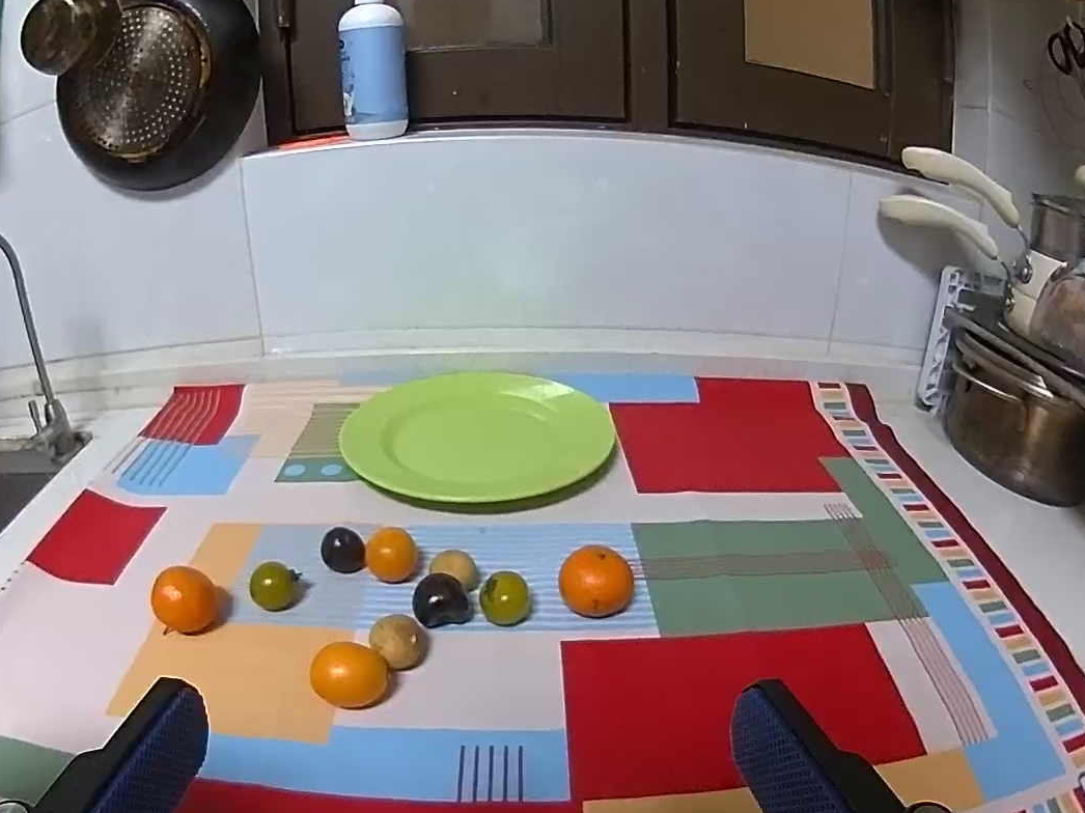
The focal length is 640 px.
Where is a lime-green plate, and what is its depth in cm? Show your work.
Position in the image: (450, 437)
Edges: (339, 439), (614, 439)
Apparent size = 614 − 339 = 275 px
Physical size ≈ 21.6 cm
Depth = focal length × physical size / apparent size = 640 × 21.6 / 275 = 50.3 cm
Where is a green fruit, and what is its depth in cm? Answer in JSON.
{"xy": [502, 595], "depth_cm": 33.3}
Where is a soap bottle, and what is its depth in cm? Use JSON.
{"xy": [369, 29], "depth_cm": 44.8}
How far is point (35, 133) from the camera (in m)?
0.479
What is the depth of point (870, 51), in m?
0.463
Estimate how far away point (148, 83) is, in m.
0.429
